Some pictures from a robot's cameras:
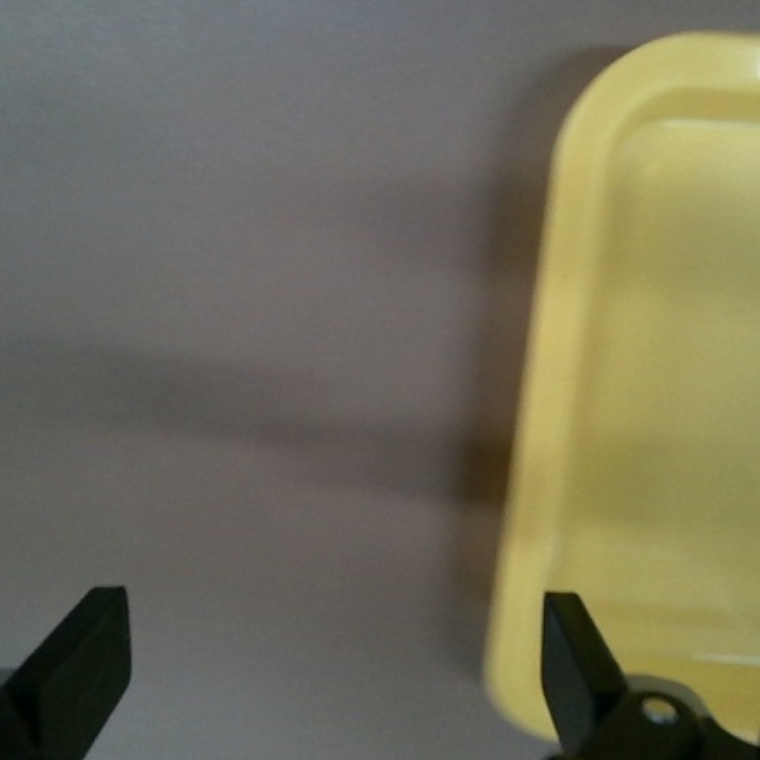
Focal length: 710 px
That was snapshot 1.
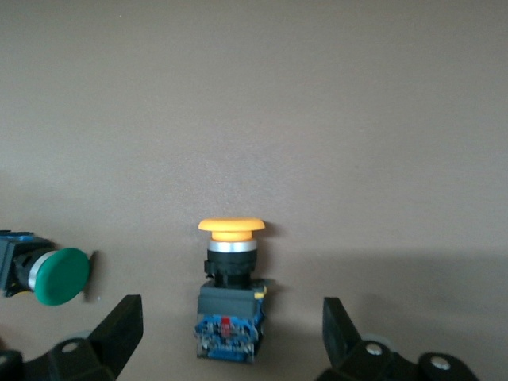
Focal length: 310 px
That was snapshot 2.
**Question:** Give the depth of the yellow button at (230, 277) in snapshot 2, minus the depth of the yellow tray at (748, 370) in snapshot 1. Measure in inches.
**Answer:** -3.3 inches.

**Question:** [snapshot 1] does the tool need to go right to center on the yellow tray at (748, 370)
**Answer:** Yes.

